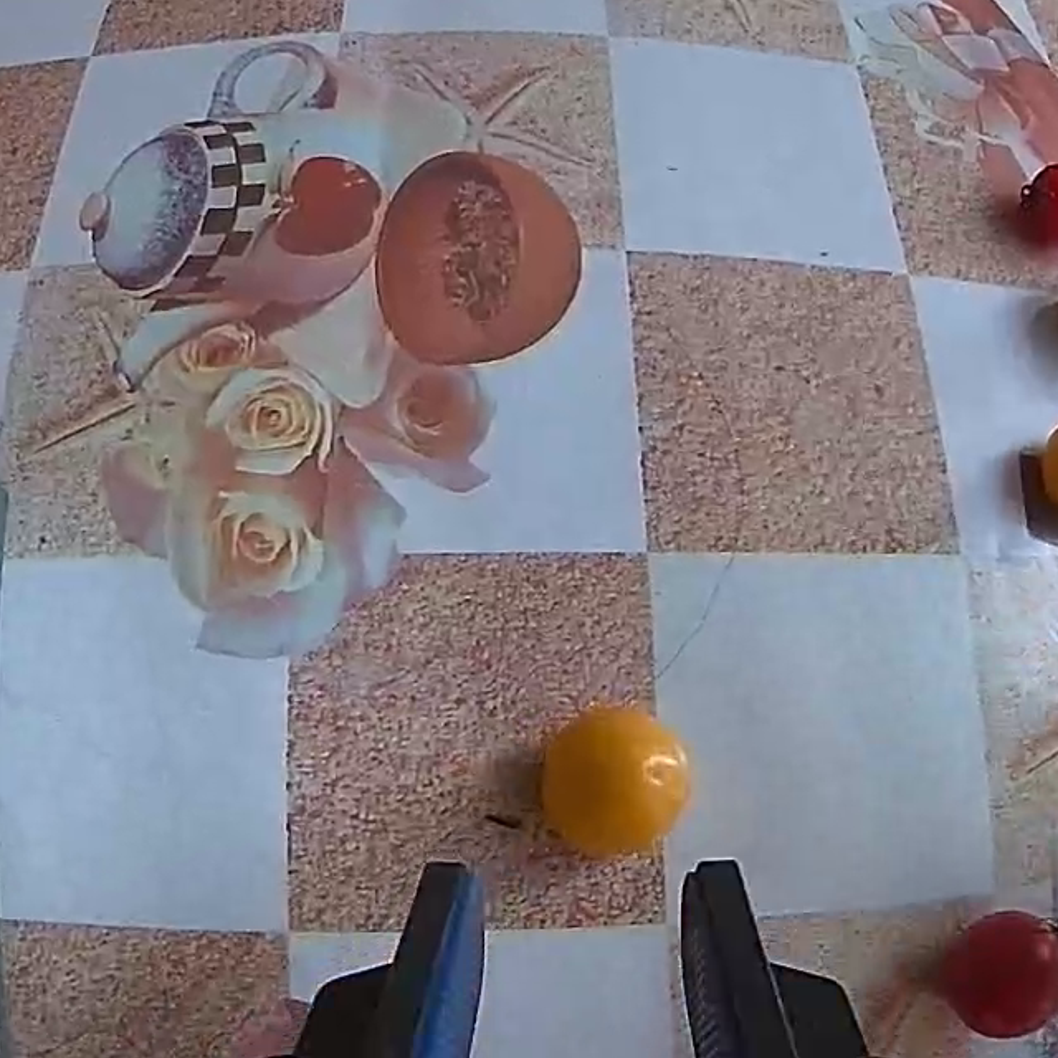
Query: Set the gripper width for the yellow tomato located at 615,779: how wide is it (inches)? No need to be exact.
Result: Something like 1in.
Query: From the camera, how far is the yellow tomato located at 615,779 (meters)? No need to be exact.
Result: Looks like 0.16m.
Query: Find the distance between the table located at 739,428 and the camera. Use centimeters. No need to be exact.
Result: 20cm, roughly.
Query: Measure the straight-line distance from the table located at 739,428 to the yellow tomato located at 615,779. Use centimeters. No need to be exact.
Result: Roughly 8cm.
